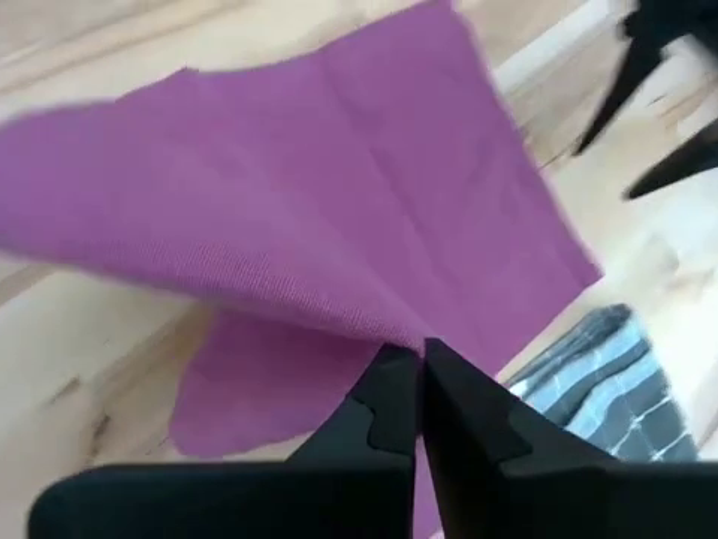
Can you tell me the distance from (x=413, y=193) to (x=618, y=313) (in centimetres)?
18.0

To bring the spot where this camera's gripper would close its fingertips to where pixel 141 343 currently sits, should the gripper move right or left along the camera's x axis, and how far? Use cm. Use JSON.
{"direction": "left", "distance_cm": 11.7}

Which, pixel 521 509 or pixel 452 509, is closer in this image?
pixel 521 509

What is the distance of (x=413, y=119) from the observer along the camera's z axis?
296 millimetres

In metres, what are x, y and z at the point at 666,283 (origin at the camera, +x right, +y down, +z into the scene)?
(0.246, 0.011, 0.377)

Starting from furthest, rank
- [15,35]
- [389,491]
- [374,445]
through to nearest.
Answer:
[15,35] > [374,445] > [389,491]

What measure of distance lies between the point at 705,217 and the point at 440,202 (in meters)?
0.265

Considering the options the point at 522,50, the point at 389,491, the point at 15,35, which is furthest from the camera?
the point at 522,50

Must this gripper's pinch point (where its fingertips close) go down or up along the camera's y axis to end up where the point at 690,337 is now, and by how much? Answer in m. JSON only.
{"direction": "down", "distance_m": 0.037}

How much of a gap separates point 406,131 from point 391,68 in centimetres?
3.9

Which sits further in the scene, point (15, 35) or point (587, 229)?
point (587, 229)

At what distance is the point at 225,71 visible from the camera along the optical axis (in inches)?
9.96

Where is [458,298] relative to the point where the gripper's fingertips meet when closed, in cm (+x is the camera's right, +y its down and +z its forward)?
(5.0, -0.1, 19.3)

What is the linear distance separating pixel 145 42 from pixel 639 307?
0.372 metres

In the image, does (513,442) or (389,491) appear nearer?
(389,491)

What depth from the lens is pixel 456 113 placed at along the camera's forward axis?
308 mm

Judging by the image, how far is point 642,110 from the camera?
0.378 metres

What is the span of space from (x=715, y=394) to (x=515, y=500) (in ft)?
1.488

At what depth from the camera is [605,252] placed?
0.353 metres

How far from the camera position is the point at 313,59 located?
272 mm

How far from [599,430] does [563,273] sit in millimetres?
109

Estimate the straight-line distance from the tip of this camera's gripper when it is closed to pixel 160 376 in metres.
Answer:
0.168

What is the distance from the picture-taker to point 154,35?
0.791 feet

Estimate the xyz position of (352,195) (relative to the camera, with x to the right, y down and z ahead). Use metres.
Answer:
(-0.004, -0.042, 0.277)

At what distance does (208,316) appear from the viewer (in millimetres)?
243

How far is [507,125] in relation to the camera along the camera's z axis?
324 millimetres

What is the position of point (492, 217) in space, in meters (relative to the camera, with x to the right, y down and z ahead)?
(0.088, -0.034, 0.315)
